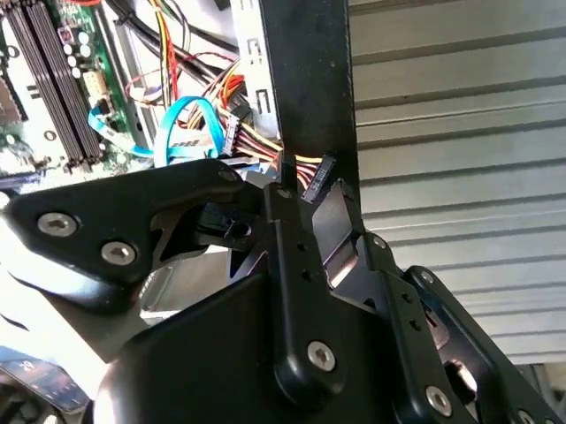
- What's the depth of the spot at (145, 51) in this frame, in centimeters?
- About 30.9 centimetres.
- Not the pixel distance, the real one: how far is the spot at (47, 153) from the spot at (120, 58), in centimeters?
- About 12.3 centimetres.
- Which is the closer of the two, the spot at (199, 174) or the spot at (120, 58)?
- The spot at (199, 174).
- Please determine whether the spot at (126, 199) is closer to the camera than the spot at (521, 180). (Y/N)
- Y.
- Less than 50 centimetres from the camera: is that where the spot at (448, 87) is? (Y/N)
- Y.
